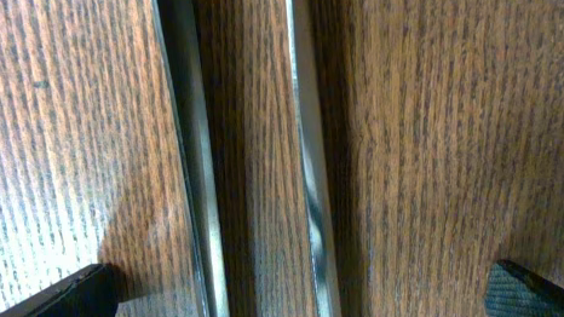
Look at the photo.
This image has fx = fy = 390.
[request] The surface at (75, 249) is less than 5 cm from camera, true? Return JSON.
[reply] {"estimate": false}
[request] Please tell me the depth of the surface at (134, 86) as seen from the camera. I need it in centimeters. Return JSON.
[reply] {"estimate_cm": 8}
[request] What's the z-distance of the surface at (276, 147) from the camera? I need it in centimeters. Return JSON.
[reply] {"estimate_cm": 9}
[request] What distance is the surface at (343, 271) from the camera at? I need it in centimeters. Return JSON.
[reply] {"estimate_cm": 10}
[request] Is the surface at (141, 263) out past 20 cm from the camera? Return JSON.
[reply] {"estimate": false}
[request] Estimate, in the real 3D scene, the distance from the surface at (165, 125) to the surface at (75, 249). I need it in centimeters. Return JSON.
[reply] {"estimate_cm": 4}
